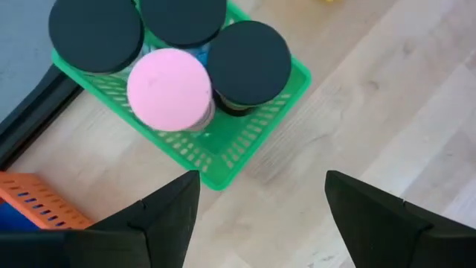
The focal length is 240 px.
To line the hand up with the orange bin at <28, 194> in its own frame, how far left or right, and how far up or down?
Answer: 17.9 cm left, then 5.3 cm down.
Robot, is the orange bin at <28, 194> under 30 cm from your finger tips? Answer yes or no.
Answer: Yes.
